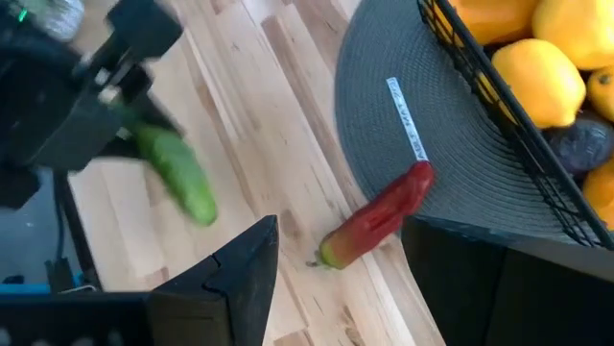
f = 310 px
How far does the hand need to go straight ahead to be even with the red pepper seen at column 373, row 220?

Approximately 5.9 inches.

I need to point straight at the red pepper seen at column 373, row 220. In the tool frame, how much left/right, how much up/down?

Right 1.7 inches and down 3.2 inches.

